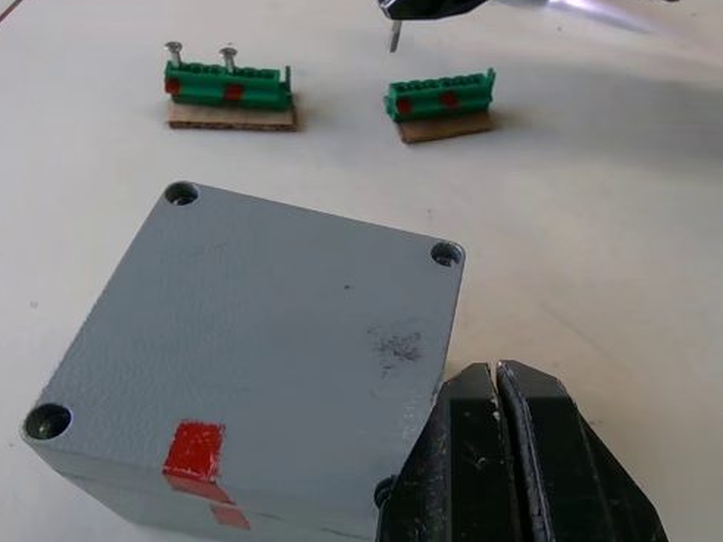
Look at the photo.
Q1. With the gripper camera fixed, should the small screw be shifted right or left to centre it horizontally?
A1. right

Q2. To put the small green terminal block at pixel x=462, y=93 where the small screw is, should it go right or left in the photo?
A2. left

Q3. Is the small green terminal block at pixel x=462, y=93 wider than 3.5 cm in width? (Y/N)
A3. N

